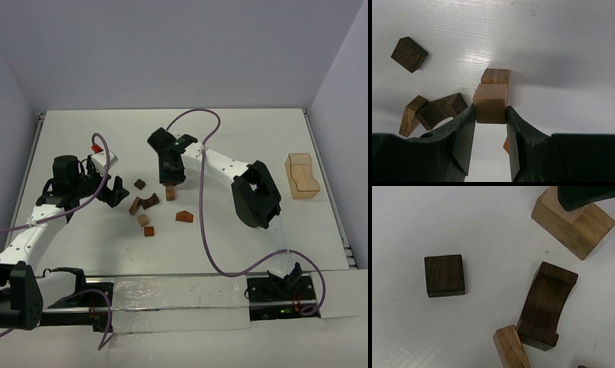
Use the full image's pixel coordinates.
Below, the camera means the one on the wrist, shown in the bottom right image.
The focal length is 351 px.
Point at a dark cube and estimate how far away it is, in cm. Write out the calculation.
Position in the image: (445, 275)
Endpoints: (442, 256), (446, 295)
Size in pixels = √((446 − 442)² + (295 − 256)²) = 39 px
Physical size ≈ 3.2 cm
Depth = focal length × physical size ÷ size in pixels = 351 × 3.2 ÷ 39 = 28.8 cm
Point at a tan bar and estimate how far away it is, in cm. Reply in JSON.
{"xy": [518, 366], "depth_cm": 24.9}
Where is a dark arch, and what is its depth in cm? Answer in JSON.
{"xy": [547, 305], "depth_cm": 27.6}
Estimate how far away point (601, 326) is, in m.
0.289
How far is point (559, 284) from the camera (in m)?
0.269
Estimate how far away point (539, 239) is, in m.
0.300
